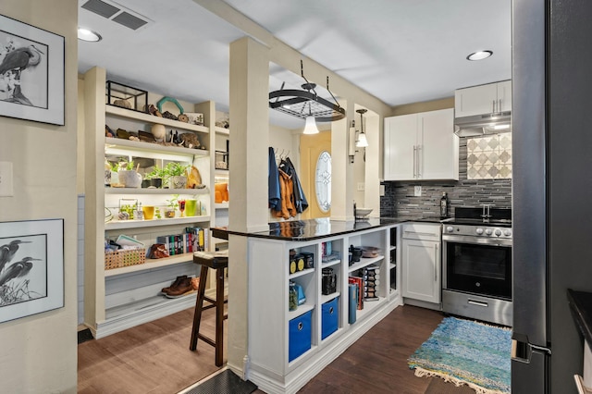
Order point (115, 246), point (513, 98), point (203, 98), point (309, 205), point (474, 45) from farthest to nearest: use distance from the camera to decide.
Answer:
point (309, 205) > point (203, 98) > point (115, 246) > point (474, 45) > point (513, 98)

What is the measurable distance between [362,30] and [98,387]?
9.76ft

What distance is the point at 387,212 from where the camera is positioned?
4328 millimetres

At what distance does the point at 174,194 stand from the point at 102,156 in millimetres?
1020

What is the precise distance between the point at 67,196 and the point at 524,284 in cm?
159

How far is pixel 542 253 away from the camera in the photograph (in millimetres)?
674

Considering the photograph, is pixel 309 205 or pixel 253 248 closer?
pixel 253 248

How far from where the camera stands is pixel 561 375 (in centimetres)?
64

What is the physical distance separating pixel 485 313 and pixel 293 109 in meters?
2.62

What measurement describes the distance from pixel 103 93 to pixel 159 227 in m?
1.46

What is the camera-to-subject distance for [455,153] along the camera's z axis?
3.70 metres

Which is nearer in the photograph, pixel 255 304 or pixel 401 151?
pixel 255 304

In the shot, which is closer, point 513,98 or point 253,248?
point 513,98

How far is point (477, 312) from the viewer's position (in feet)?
10.4

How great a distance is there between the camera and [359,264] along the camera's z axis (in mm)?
2900

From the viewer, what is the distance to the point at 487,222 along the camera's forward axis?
3.21m

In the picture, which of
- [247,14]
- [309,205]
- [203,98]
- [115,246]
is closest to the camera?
[247,14]

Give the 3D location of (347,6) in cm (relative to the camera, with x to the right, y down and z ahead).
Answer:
(32, -118, 202)

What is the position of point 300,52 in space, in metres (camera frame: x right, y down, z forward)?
(0.03, -1.18, 2.67)

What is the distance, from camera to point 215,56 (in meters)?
2.58

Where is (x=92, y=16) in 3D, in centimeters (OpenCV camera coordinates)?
(-127, -113, 204)

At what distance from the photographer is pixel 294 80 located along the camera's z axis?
9.84 ft

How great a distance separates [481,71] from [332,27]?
173 centimetres
